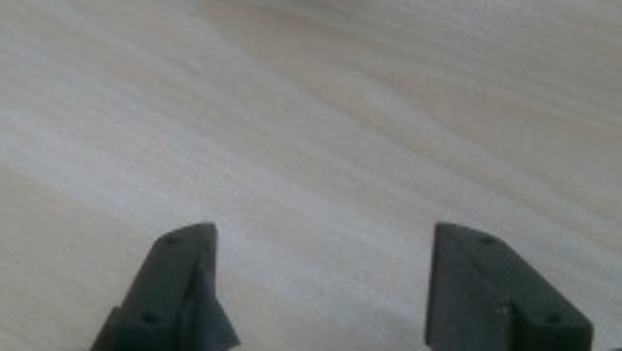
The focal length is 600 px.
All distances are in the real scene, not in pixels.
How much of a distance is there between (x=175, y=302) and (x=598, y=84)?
5.11 inches

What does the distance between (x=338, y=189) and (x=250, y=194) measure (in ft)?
0.071

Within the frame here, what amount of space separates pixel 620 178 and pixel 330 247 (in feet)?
0.236

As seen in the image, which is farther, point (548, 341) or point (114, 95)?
point (114, 95)

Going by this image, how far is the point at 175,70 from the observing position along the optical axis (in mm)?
161

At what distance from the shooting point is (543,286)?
0.264ft

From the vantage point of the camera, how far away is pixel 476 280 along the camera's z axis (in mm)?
85

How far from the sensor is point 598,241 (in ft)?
0.470

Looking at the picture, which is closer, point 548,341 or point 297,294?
point 548,341

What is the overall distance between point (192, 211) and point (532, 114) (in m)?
0.088

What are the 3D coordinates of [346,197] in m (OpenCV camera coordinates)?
(0.008, 0.006, 0.147)

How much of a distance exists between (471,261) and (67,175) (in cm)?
10.5

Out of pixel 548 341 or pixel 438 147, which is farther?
pixel 438 147

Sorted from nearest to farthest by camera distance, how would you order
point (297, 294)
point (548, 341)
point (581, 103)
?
1. point (548, 341)
2. point (297, 294)
3. point (581, 103)

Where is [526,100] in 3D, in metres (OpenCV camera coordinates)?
(0.054, -0.018, 0.158)

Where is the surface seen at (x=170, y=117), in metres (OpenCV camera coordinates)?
(-0.037, -0.015, 0.156)

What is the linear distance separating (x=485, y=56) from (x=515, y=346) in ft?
0.347

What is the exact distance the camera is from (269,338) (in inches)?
5.24

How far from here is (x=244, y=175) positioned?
0.149m

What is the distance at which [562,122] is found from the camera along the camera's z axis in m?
0.156

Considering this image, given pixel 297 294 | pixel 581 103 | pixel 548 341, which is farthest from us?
pixel 581 103

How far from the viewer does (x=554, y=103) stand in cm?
15.8

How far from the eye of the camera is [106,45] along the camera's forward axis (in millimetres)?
165
